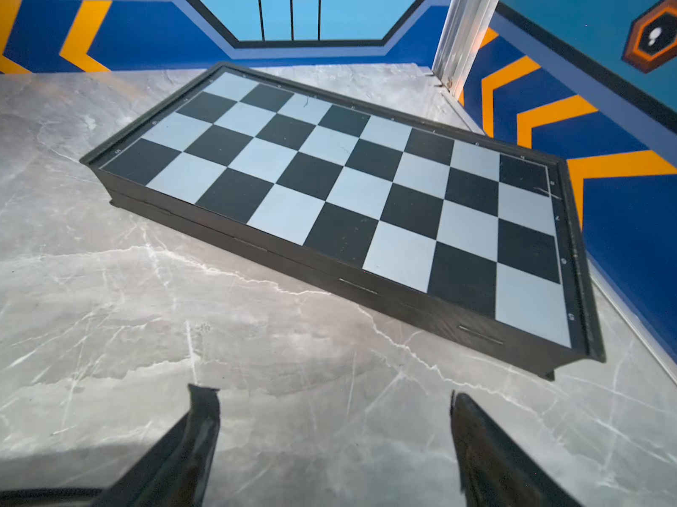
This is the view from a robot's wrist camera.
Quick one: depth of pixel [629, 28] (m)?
0.230 meters
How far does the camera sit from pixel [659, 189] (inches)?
8.9 inches
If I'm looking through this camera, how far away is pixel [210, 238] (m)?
0.193 meters
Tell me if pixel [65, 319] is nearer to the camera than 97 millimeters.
no
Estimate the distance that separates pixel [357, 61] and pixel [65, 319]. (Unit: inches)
16.7 inches
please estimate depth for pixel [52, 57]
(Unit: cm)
32.5 centimeters
